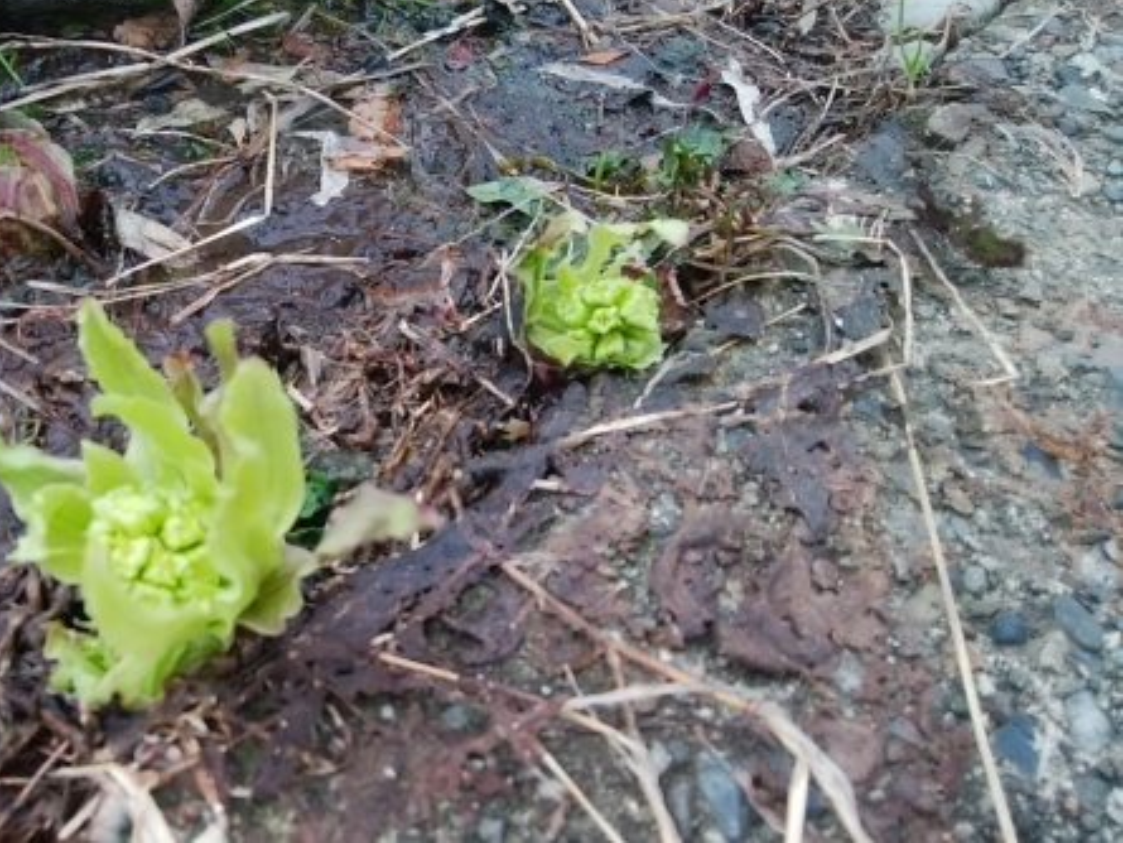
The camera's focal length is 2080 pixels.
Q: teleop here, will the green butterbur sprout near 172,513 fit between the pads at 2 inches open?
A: No
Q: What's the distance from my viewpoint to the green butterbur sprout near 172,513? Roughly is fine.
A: About 17 inches
